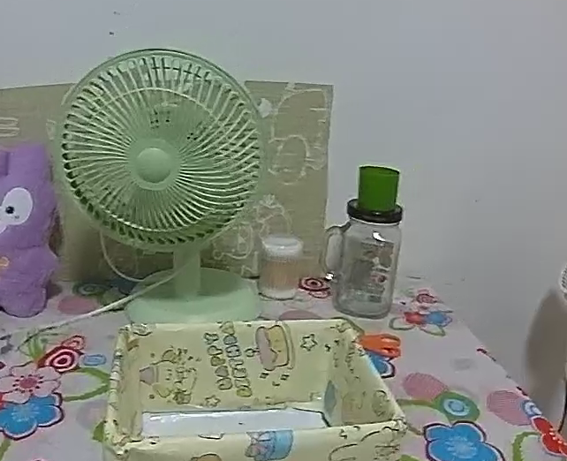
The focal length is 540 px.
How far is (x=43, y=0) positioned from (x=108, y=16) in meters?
0.09

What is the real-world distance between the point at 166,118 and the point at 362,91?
1.170 feet

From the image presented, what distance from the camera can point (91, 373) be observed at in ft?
1.73

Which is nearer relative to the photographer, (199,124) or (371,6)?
(199,124)

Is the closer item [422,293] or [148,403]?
[148,403]

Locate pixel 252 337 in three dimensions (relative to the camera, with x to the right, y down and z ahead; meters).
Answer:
(-0.026, 0.091, 0.458)

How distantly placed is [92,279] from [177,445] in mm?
508

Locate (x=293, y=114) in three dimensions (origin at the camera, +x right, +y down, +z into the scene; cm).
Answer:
(1.8, -16.3, 75.6)

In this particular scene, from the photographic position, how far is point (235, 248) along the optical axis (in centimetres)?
79.4

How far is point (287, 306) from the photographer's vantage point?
0.72 m

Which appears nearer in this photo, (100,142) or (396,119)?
(100,142)

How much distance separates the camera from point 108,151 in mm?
515

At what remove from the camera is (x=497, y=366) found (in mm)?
606

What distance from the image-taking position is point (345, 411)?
426 millimetres

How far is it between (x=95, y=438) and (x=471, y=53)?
74.0cm

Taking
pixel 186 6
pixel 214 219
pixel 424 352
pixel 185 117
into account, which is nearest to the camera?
pixel 185 117

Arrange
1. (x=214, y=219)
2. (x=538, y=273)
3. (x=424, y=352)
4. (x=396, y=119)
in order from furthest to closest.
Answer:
1. (x=538, y=273)
2. (x=396, y=119)
3. (x=424, y=352)
4. (x=214, y=219)

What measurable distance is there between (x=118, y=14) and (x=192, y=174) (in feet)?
0.99

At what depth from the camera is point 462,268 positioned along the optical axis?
888 mm

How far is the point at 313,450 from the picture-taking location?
1.054 feet

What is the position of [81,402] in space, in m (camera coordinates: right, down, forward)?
(-0.192, 0.165, 0.478)

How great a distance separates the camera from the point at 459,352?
0.63 metres

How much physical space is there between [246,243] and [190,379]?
14.25 inches
